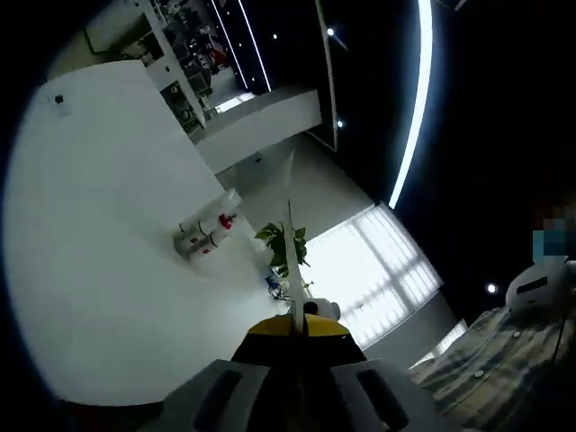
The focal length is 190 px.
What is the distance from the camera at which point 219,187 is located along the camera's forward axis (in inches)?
45.49

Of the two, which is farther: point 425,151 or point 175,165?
point 425,151

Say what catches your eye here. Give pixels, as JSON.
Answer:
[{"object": "white table", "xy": [90, 226]}]

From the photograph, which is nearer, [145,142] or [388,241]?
[145,142]

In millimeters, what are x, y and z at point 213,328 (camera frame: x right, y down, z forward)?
(-179, 215, 340)

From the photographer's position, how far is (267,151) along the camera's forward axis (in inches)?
145.35

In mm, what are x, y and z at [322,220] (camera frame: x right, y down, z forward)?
(396, -119, 2927)

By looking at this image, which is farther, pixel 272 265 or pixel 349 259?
pixel 349 259

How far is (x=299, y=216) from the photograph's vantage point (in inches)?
117.76

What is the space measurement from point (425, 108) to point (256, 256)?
1.891 m

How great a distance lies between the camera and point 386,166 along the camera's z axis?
2.715m

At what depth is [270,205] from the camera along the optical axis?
3.131m

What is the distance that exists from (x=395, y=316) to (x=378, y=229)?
4.380 feet

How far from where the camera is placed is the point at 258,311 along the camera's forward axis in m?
0.682

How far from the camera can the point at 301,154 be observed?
3.566m

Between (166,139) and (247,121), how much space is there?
2.267 meters

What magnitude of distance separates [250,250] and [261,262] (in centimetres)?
12.9

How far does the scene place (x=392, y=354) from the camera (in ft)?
6.256
